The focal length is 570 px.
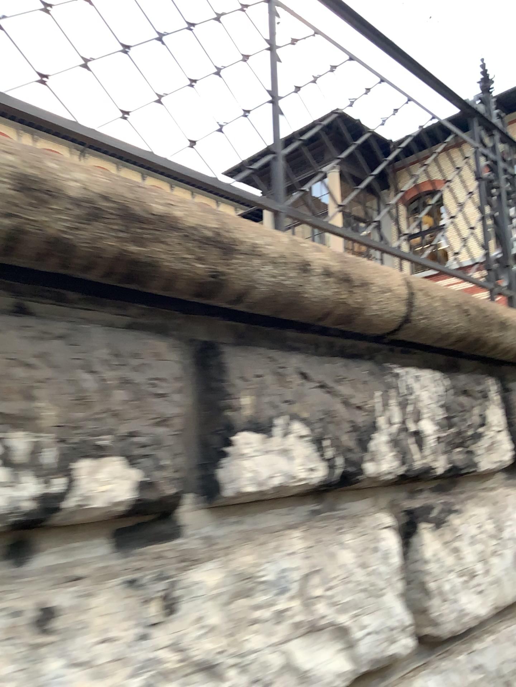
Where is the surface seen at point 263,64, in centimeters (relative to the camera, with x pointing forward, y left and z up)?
(167, -2, 79)

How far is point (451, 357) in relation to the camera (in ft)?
6.87

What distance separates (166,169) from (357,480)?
3.00 feet

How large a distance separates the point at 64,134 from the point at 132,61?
11.0 inches

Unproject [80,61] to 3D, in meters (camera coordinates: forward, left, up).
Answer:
(1.19, 0.37, 0.57)

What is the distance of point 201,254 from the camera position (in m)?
1.07

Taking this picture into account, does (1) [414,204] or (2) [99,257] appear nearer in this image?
(2) [99,257]

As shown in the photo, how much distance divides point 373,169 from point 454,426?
929 millimetres

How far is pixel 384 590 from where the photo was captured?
1.45 metres

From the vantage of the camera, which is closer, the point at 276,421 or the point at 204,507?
the point at 204,507

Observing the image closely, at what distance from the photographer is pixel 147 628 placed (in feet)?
3.18

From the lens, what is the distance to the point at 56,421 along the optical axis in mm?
927

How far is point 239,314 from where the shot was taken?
4.53 feet

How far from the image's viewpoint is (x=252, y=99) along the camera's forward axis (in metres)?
1.60

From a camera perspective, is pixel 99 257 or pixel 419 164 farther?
pixel 419 164

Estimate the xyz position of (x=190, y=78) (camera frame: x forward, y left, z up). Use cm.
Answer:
(143, 16, 65)

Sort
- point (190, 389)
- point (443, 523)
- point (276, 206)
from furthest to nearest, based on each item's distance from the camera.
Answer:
point (443, 523)
point (276, 206)
point (190, 389)

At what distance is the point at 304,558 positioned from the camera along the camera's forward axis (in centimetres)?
127

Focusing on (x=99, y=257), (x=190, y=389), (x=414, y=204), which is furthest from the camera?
(x=414, y=204)

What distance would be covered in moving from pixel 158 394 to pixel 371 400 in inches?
27.8

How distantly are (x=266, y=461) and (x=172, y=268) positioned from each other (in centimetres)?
48

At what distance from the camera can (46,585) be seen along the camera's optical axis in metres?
0.90

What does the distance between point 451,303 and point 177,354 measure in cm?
95
